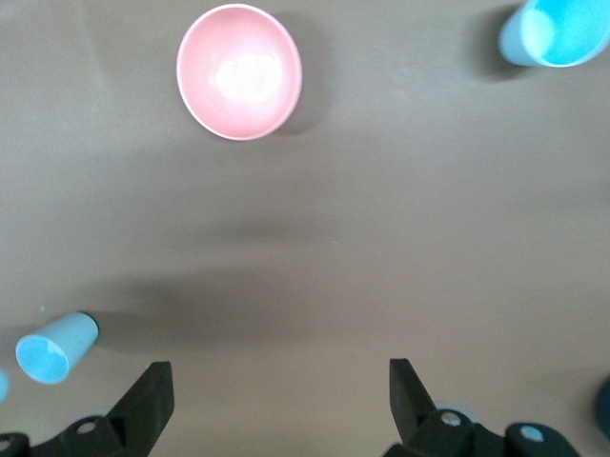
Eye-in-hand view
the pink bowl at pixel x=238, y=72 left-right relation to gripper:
left
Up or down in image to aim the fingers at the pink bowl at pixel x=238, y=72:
up
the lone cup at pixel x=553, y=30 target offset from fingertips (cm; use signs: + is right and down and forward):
(+27, -24, +25)
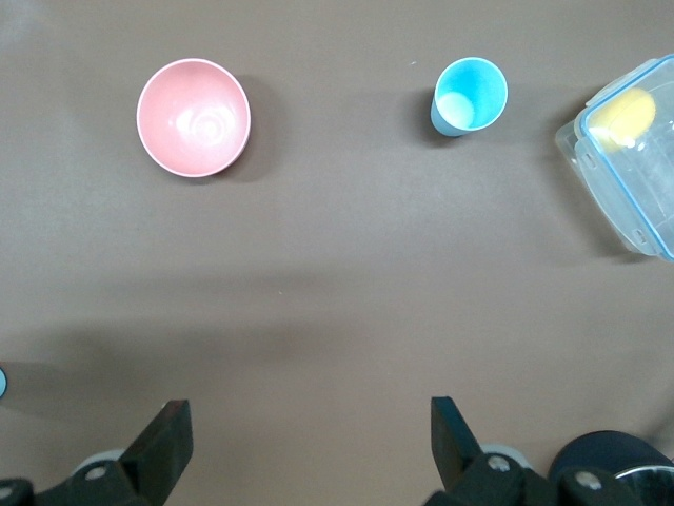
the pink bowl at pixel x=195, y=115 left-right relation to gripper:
left
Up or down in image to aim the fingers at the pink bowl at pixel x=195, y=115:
up
